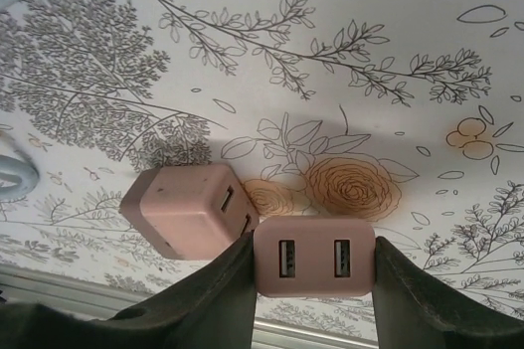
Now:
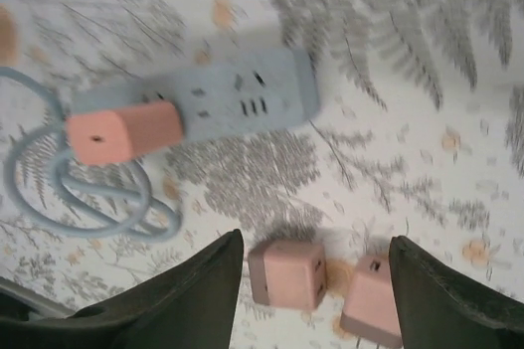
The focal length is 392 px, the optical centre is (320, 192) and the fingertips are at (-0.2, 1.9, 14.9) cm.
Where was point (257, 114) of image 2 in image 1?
out of view
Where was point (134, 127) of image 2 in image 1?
out of view
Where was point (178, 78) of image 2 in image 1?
out of view
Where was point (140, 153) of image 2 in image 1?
out of view
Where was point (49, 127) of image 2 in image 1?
out of view
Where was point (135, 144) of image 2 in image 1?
out of view
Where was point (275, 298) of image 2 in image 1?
[187, 253]
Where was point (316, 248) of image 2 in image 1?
[216, 174]
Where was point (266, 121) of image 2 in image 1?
out of view
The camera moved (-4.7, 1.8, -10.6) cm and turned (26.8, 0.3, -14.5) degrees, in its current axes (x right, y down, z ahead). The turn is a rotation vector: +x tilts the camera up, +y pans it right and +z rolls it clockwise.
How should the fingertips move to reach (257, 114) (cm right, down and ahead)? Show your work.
Same point in image 1: out of view, so can't triangulate
Depth ~ 22.0 cm
Right of the camera = (x - centre x) * depth / focal length = (257 - 320) * 22.0 / 392 = -3.5 cm
Down from the camera = (y - centre y) * depth / focal length = (114 - 192) * 22.0 / 392 = -4.4 cm
From the fingertips = (right, down, depth) - fingertips = (-3.5, -4.4, 22.0) - (-0.2, 1.9, 14.9) = (-3.3, -6.3, 7.1) cm
Between the fingers? no
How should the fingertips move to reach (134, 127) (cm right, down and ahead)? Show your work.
Same point in image 1: out of view, so can't triangulate
Depth ~ 20.1 cm
Right of the camera = (x - centre x) * depth / focal length = (134 - 320) * 20.1 / 392 = -9.5 cm
Down from the camera = (y - centre y) * depth / focal length = (127 - 192) * 20.1 / 392 = -3.3 cm
From the fingertips = (right, down, depth) - fingertips = (-9.5, -3.3, 20.1) - (-0.2, 1.9, 14.9) = (-9.3, -5.2, 5.2) cm
Between the fingers? no
